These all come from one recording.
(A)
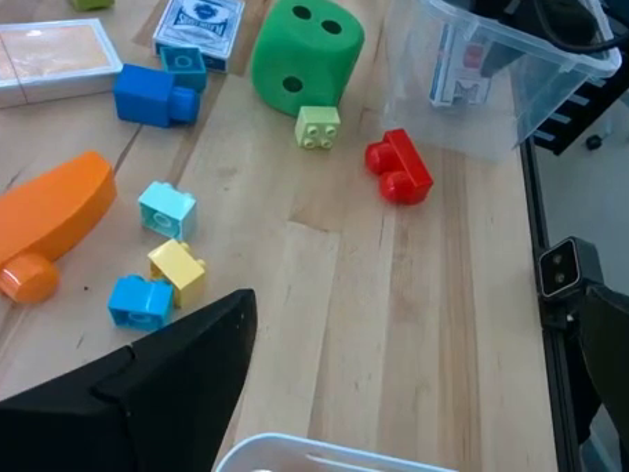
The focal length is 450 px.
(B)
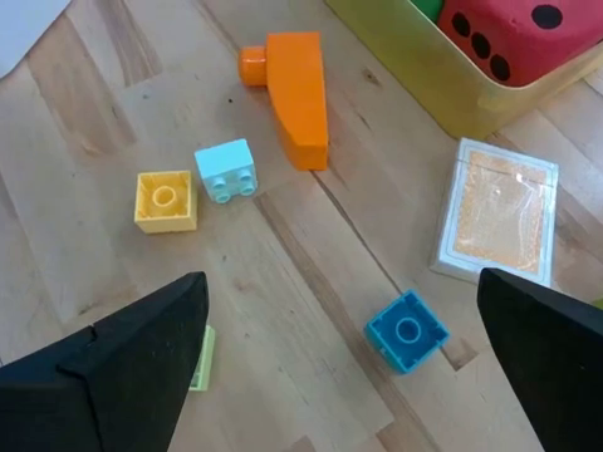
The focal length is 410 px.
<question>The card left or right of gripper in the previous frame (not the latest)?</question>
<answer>left</answer>
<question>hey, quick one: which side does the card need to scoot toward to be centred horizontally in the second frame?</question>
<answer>left</answer>
